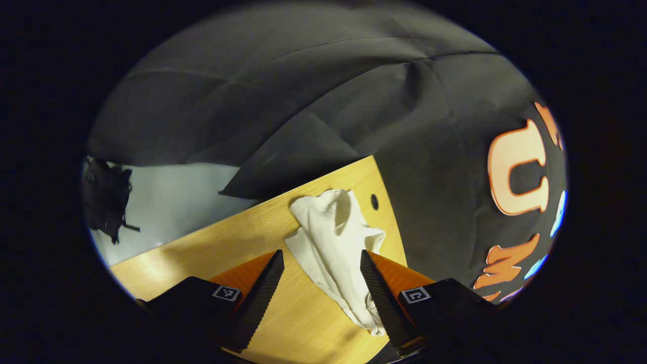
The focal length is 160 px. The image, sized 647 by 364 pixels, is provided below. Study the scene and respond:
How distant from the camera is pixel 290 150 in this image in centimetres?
55.2

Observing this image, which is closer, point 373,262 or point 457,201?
point 373,262

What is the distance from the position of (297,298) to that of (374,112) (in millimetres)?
550

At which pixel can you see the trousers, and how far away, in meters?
[331,237], 0.262 meters

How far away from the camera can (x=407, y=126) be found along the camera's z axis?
0.429 meters

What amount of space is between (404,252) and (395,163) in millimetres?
470

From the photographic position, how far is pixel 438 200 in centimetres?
46.6

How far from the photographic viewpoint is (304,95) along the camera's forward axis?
372mm

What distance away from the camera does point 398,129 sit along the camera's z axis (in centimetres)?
45.3

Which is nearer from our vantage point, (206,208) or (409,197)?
(409,197)

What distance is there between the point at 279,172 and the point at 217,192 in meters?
0.437

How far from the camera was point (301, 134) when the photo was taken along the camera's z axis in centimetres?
49.9

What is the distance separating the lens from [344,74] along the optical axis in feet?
1.029

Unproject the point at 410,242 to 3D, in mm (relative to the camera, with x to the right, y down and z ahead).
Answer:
(384, 293, 594)

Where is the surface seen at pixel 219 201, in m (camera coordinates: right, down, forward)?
(-0.578, 0.113, 0.772)

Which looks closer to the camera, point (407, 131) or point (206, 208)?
point (407, 131)

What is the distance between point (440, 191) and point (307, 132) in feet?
1.661

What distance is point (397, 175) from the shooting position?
54.6 cm
